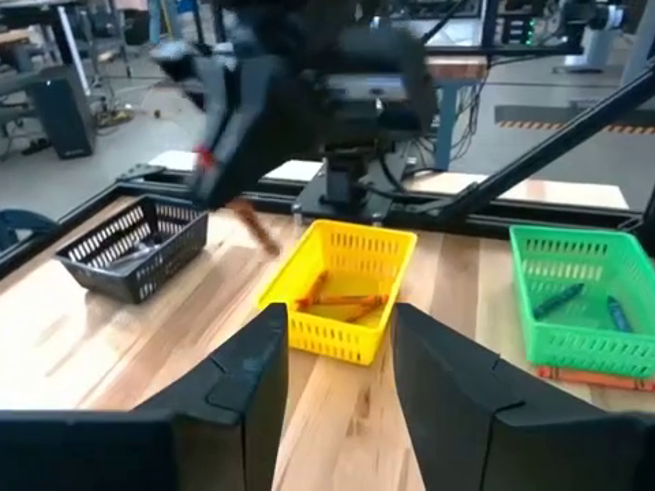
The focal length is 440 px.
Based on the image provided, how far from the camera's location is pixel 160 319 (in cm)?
44.6

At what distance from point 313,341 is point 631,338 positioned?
0.24 m

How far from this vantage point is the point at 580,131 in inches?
17.94

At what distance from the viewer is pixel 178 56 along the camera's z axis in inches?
10.65

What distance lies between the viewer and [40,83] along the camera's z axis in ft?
9.99

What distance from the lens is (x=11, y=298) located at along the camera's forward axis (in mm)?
481

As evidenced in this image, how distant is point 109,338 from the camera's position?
0.42 m

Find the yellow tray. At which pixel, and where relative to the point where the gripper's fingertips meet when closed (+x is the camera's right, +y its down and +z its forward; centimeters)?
(341, 338), offset (0.7, 5.8, 25.9)

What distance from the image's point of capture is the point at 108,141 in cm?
357.9

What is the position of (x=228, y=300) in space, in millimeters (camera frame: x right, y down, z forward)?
(-106, 59, 468)

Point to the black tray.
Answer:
(138, 257)

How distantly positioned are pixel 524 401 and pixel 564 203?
59.0cm

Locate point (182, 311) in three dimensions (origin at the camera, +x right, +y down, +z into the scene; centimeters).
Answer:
(-15.3, 6.9, 45.5)

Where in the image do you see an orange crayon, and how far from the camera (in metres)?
(587, 378), 0.363 metres

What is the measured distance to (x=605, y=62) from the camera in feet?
14.20

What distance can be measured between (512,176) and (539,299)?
13.8 centimetres

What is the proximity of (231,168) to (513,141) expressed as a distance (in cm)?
316.2

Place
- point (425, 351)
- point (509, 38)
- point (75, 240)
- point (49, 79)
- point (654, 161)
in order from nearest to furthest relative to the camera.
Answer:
point (425, 351) → point (75, 240) → point (509, 38) → point (654, 161) → point (49, 79)

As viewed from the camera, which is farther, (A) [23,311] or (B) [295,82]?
(A) [23,311]

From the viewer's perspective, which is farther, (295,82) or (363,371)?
(363,371)
